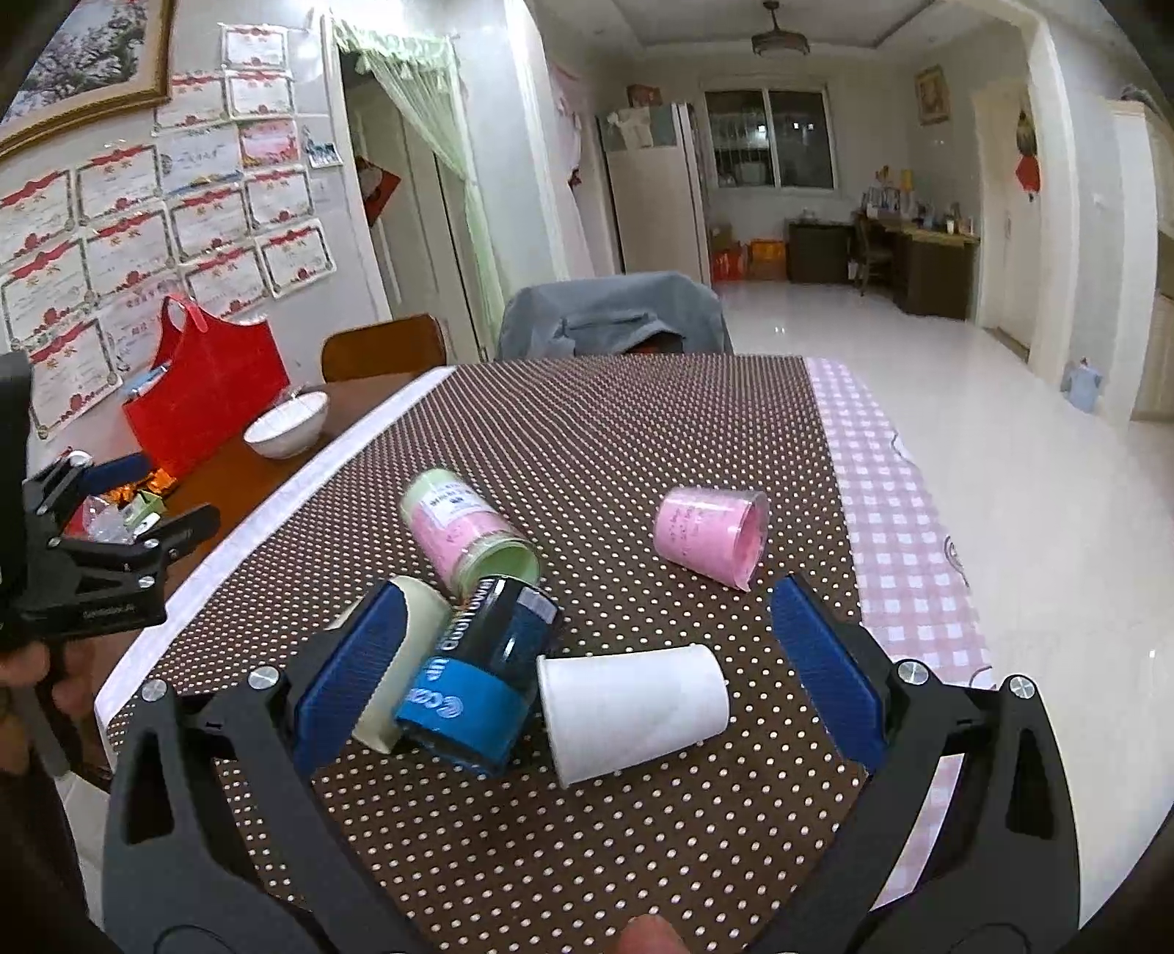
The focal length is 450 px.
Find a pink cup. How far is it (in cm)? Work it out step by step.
Location: (712, 533)
Edge pixels: (696, 573), (723, 489)
Size in pixels = sqrt((723 - 696)^2 + (573 - 489)^2) = 88 px
Physical size ≈ 5.9 cm
Distance from the camera = focal length * physical size / size in pixels = 450 * 5.9 / 88 = 30.2 cm
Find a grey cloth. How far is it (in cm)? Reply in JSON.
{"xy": [610, 320], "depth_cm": 93.4}
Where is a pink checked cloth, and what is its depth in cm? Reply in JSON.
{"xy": [896, 514], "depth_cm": 32.1}
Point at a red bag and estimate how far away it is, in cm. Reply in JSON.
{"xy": [206, 382], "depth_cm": 70.8}
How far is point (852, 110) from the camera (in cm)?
306.2
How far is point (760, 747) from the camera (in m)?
0.20
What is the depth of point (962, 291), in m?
2.59
